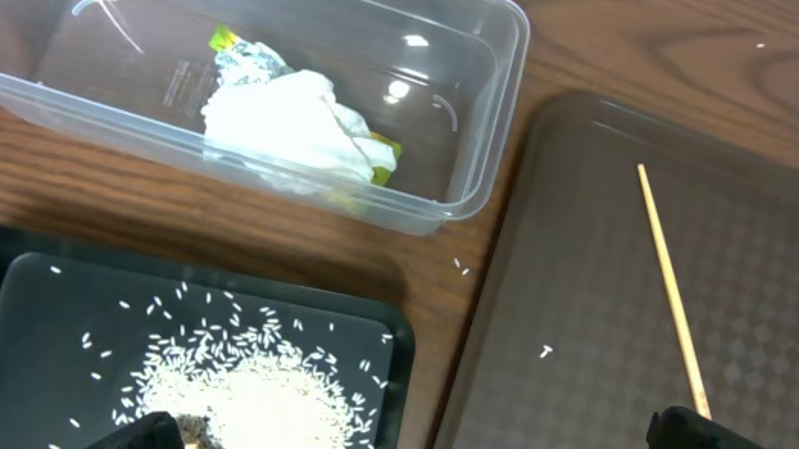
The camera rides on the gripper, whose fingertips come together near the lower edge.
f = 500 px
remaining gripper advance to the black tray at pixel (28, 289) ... 7.8 inches
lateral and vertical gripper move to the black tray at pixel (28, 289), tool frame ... left: 9.7 inches, then down: 3.2 inches
